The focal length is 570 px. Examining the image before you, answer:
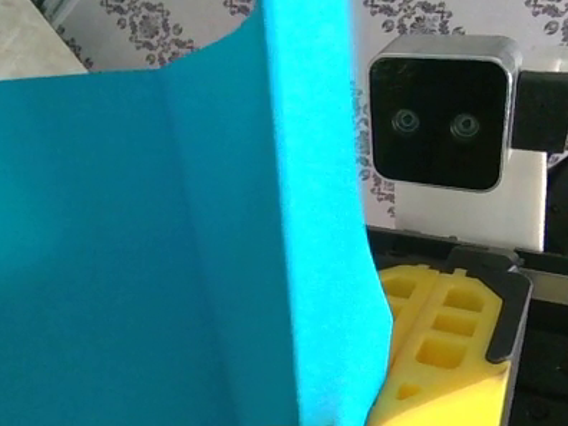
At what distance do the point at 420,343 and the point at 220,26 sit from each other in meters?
0.67

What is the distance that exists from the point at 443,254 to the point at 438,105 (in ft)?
0.16

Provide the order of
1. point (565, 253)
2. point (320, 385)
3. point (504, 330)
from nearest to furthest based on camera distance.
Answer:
point (320, 385) < point (504, 330) < point (565, 253)

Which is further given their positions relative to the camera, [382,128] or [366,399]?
[382,128]

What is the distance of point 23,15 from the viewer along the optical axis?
0.71 metres

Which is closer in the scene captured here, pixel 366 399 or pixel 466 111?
pixel 366 399

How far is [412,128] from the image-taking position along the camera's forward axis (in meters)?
0.17

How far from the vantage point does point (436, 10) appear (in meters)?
0.64

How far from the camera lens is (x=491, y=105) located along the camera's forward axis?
159 millimetres

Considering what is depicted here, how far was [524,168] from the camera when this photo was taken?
0.577ft

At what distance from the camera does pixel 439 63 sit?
160 millimetres

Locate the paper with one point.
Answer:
(48, 306)

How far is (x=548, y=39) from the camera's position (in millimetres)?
611

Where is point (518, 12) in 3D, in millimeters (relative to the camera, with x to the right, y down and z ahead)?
(257, -220, 614)

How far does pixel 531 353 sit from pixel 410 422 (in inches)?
3.07

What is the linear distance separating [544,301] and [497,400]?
0.06m

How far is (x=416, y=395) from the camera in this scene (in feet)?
0.40

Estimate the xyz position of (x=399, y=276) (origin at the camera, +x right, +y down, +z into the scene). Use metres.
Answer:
(0.034, 0.019, 0.163)
